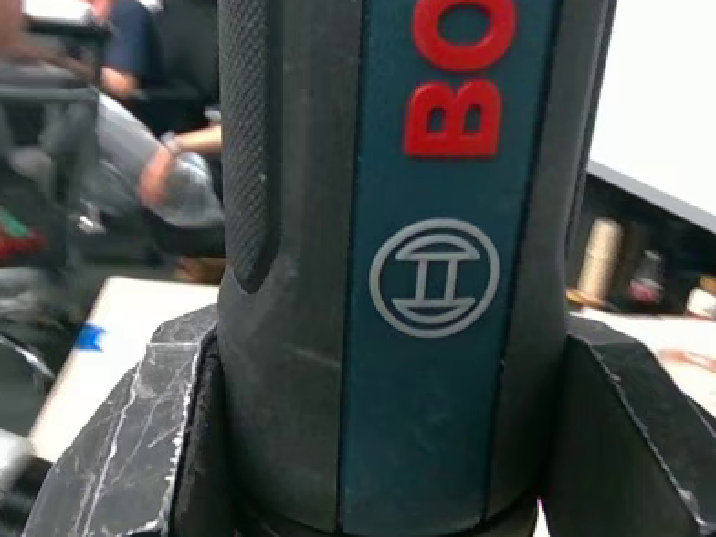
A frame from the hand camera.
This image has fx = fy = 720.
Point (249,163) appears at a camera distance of 0.063 meters.
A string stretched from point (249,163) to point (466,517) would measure 0.044 meters.
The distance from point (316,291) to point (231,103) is 0.019 meters.
